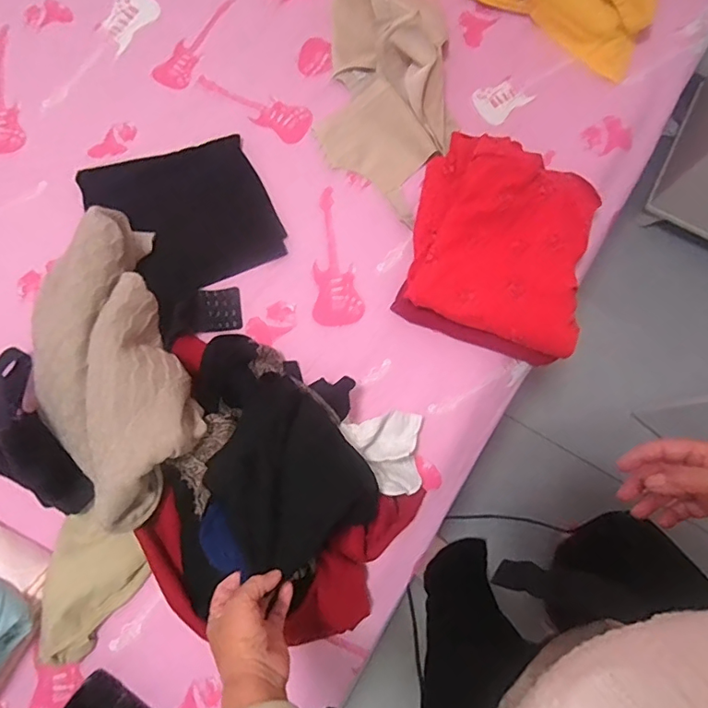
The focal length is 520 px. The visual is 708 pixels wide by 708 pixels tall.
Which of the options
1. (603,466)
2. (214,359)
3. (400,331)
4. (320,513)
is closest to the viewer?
(320,513)

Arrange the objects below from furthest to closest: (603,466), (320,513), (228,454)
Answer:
(603,466), (228,454), (320,513)

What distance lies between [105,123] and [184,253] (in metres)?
0.25

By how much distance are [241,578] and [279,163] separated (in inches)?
24.52

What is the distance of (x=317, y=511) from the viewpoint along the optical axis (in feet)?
1.88

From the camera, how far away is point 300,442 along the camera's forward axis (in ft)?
2.02

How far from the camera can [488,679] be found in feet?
3.35

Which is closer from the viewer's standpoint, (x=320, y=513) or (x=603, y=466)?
(x=320, y=513)

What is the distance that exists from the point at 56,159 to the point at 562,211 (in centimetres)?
77.7

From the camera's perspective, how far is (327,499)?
57.6 centimetres

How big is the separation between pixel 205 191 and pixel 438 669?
0.97m

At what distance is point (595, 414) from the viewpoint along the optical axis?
4.139 feet

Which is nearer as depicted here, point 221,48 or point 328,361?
point 328,361

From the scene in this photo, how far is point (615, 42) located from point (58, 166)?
917 mm

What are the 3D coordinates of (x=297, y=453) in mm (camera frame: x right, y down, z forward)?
(-66, 116, 609)

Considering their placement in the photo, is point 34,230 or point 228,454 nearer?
point 228,454

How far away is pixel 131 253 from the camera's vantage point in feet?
2.44

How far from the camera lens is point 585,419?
1261 mm

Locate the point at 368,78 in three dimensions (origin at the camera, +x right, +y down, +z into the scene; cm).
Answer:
(2.3, -44.8, 84.7)

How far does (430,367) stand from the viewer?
2.546ft

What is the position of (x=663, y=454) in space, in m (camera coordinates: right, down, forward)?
(0.282, 0.092, 0.474)

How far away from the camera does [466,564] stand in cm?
115.3

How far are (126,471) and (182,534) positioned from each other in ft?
0.44
